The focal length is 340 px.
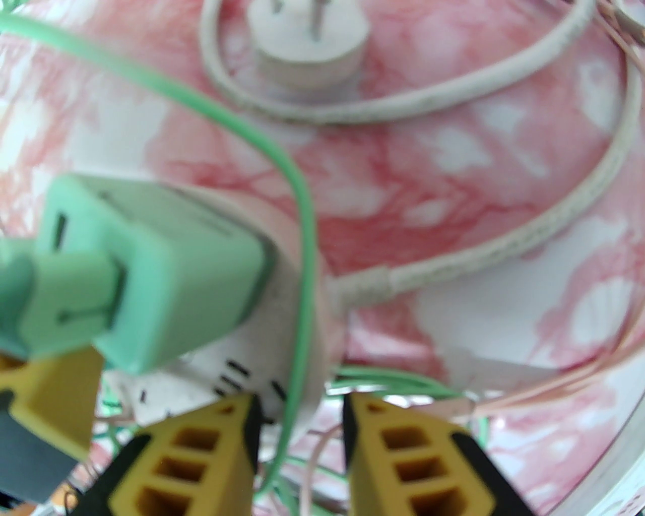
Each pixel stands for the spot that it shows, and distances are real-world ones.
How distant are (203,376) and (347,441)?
4.7cm

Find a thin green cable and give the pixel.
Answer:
(308, 283)

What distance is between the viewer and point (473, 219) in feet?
0.30

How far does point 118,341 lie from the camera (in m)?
0.05

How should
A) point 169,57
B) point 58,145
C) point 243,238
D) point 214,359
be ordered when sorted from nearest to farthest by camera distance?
point 243,238
point 214,359
point 169,57
point 58,145

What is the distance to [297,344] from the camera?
3.38 inches

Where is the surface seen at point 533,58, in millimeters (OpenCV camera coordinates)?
(74, -60, 73)

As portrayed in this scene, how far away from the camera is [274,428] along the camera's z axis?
92 mm

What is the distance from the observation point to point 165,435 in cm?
6.1

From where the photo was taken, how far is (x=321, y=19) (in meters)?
0.07

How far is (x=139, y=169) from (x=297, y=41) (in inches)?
3.76

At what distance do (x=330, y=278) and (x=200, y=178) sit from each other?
0.207 feet

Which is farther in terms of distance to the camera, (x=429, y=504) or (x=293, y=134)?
(x=293, y=134)

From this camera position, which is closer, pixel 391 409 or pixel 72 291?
pixel 72 291

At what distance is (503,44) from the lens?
0.250 ft

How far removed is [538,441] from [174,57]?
227 millimetres

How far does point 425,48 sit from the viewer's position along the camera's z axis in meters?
0.09

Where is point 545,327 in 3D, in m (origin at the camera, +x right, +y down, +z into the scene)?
(0.083, 0.028, 0.088)
